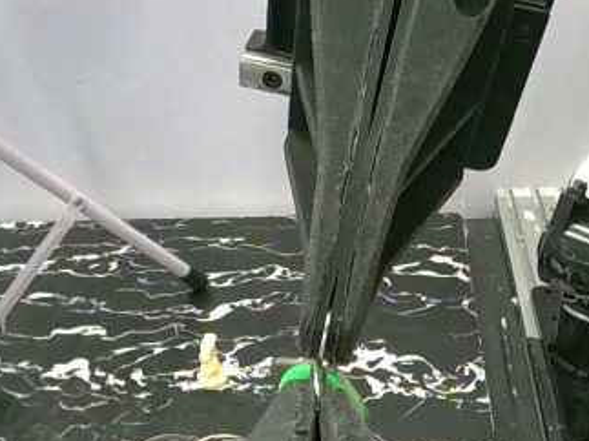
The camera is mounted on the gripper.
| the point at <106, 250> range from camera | 775 millimeters |
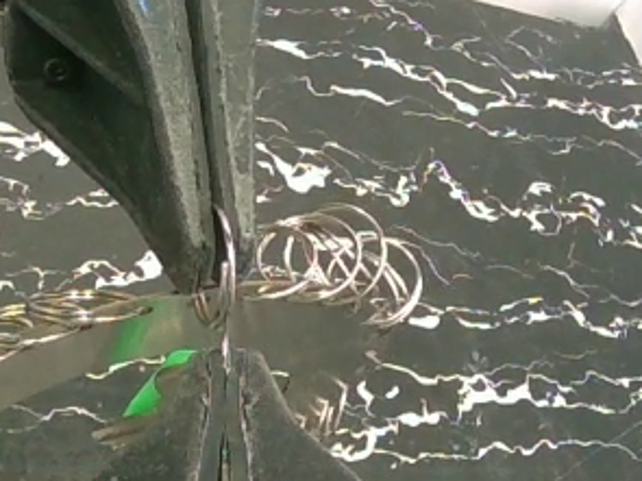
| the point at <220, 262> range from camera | 152 millimeters |
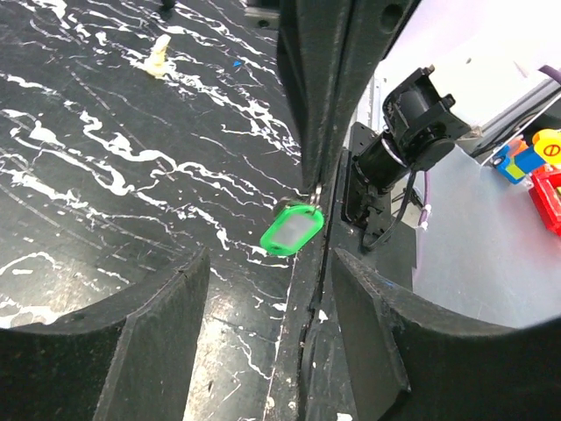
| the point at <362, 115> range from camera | 560 millimeters |
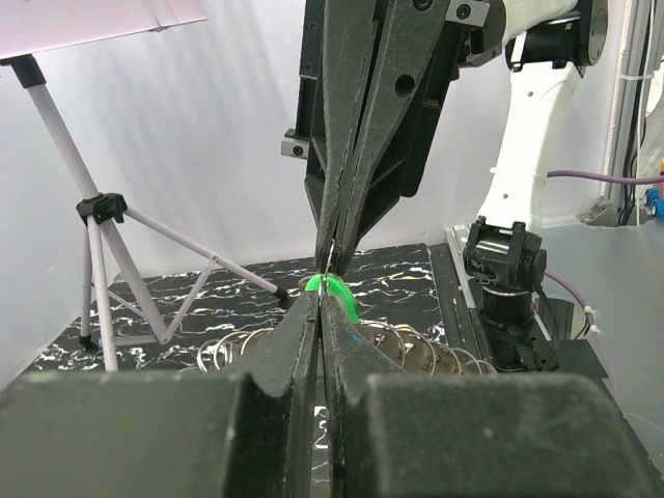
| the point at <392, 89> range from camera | 162 millimeters |
